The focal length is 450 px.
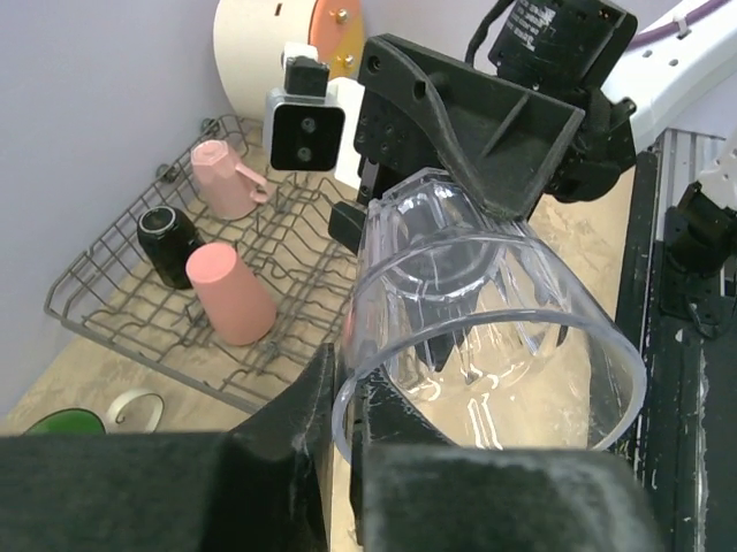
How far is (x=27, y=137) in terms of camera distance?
1.708 feet

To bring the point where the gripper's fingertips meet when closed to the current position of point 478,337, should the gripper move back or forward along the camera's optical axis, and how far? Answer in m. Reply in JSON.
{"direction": "forward", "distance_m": 0.024}

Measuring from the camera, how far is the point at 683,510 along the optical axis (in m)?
0.46

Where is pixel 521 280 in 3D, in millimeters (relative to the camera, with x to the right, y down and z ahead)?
(39, 0, 120)

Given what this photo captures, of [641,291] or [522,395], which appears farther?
[641,291]

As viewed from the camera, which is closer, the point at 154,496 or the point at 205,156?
the point at 154,496

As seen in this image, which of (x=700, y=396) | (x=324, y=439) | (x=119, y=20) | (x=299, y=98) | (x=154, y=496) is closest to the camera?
(x=154, y=496)

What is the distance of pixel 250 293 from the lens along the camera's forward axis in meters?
0.56

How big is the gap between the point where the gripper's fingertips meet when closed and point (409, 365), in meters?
0.03

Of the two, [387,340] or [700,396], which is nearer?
[387,340]

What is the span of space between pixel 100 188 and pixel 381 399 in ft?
2.21

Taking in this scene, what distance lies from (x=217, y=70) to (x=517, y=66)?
2.202ft

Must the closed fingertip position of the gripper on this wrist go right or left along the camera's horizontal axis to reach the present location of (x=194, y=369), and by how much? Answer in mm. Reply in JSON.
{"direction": "left", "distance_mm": 233}

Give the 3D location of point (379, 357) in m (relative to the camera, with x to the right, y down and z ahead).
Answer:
(0.001, 0.019, 0.112)

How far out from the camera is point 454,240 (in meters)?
0.14

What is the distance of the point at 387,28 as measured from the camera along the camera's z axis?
833 mm

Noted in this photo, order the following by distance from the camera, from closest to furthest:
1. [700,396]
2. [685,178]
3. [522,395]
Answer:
1. [522,395]
2. [700,396]
3. [685,178]

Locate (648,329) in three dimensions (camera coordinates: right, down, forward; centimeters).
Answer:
(35.7, 6.4, 57.6)

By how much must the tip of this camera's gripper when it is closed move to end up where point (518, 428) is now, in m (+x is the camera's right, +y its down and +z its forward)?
(0.058, 0.027, 0.006)

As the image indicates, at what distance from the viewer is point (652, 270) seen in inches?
24.78

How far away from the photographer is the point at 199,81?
0.74 meters

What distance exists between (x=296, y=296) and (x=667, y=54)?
1.645 ft

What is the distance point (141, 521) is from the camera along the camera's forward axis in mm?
30

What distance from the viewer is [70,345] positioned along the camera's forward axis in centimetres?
63.5

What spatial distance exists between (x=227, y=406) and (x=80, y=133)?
1.321 ft

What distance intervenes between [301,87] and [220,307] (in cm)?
35.7

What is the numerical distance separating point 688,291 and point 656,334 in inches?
3.20
